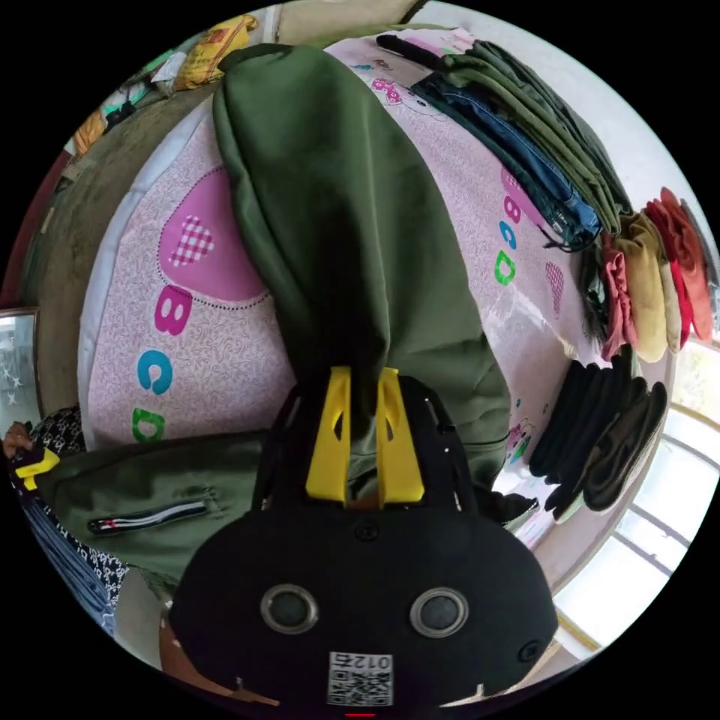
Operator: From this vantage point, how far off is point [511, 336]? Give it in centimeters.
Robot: 29.8 centimeters or so.
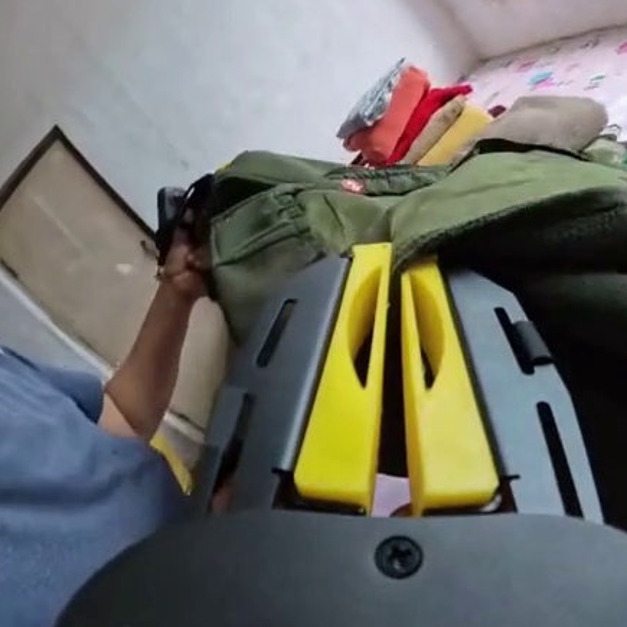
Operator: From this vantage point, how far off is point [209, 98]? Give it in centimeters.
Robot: 254.7 centimeters or so.
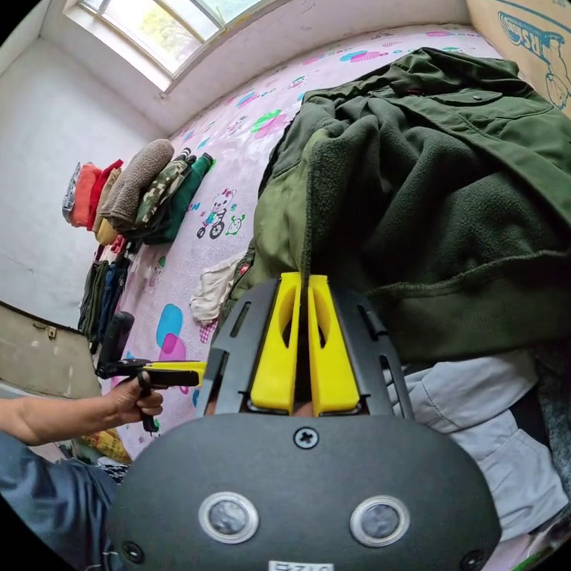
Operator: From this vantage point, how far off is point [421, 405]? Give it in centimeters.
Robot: 17.2 centimeters or so.
